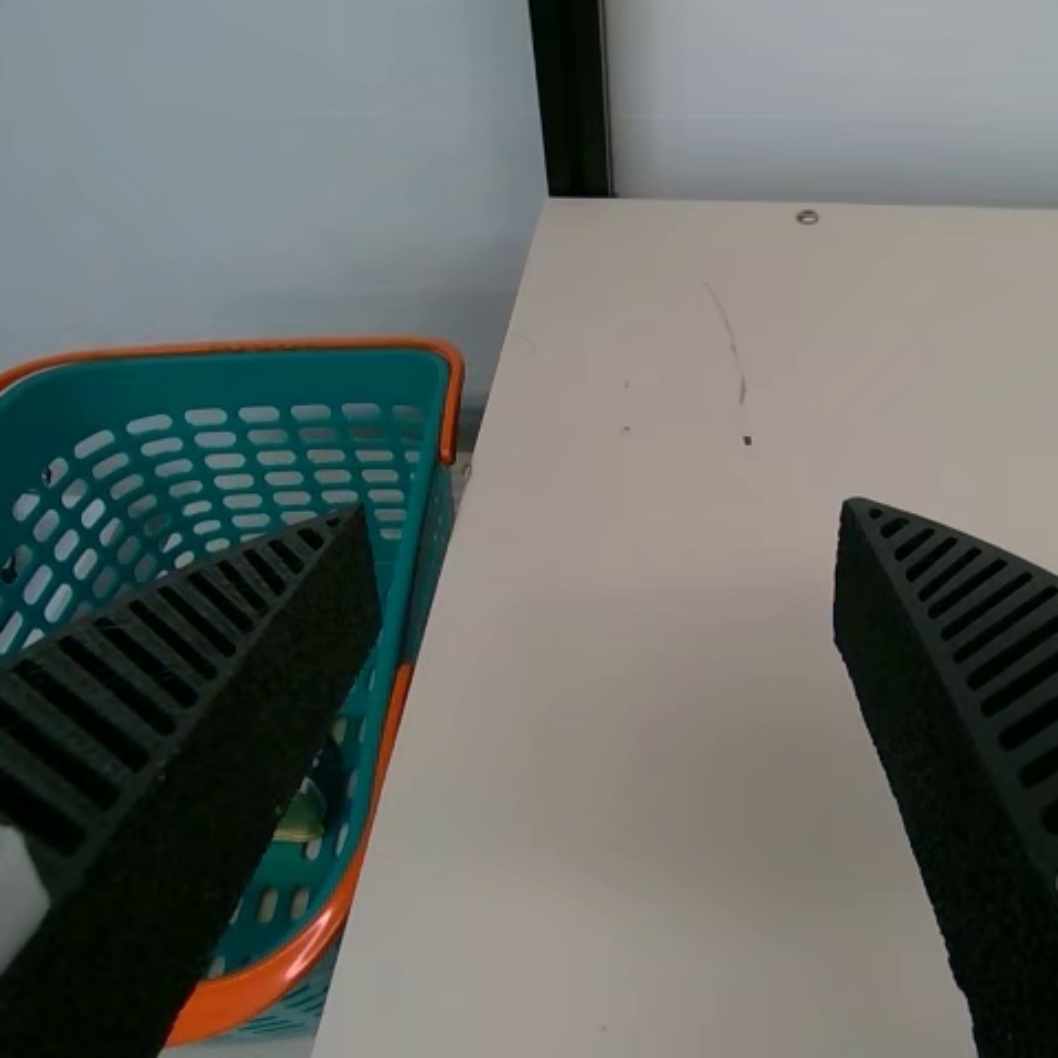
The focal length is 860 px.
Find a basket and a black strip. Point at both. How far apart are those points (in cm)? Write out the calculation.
Basket: at (113, 468), depth ~ 54.9 cm
Black strip: at (563, 93), depth ~ 51.4 cm
Offset in the image plane ~ 36.9 cm
Depth offset = 54.9 - 51.4 = 3.5 cm
Total distance = sqrt(offset in the image plane**2 + depth offset**2) = sqrt(36.9**2 + 3.5**2) = 37.1 cm
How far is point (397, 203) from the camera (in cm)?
61.7
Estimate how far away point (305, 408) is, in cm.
56.5
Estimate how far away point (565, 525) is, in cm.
37.4
